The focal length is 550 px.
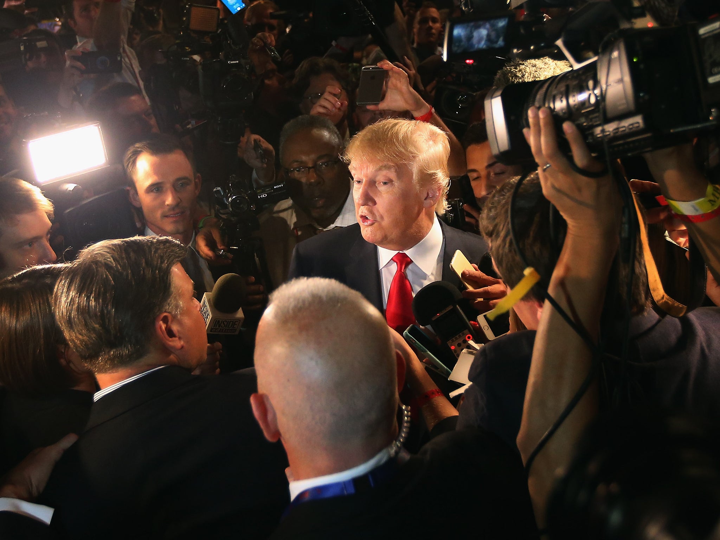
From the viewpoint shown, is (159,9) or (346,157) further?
(159,9)

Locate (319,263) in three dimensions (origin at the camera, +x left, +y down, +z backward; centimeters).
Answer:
(19, -3, -261)

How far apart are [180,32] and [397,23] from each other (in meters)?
1.47

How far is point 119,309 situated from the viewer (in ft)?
5.38

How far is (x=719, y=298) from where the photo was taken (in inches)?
63.0

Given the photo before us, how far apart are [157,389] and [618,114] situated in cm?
132

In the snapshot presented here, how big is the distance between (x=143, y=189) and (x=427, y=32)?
108 inches

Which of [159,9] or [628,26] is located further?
[159,9]

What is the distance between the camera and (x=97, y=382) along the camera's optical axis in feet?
6.14

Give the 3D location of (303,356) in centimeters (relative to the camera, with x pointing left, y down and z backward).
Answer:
(11, 17, -105)

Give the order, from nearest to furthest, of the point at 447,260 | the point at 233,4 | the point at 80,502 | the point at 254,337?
1. the point at 80,502
2. the point at 447,260
3. the point at 254,337
4. the point at 233,4

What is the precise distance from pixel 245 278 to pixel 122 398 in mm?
1610

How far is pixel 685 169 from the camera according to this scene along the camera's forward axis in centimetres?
125

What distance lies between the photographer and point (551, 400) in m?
1.09

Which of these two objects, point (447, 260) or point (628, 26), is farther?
point (447, 260)

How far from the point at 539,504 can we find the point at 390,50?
3.30 meters

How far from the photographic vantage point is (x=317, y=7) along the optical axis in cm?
381

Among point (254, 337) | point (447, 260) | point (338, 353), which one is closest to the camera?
point (338, 353)

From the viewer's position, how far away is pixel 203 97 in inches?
129

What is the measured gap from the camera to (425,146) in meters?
2.44

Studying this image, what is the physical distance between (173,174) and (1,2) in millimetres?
2839

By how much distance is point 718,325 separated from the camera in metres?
1.27

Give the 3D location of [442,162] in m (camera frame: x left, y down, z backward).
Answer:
(-0.38, -0.49, -2.52)
